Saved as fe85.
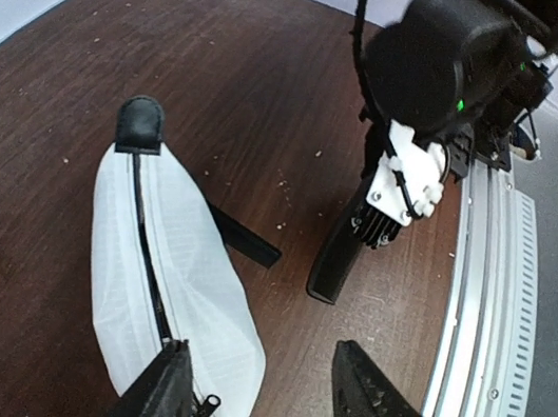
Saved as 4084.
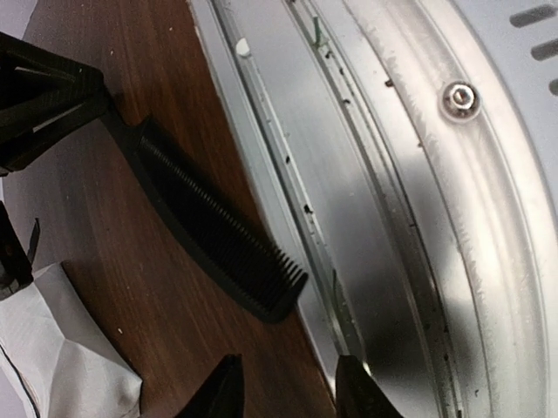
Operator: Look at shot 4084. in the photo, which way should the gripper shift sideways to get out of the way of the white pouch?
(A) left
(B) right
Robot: (B) right
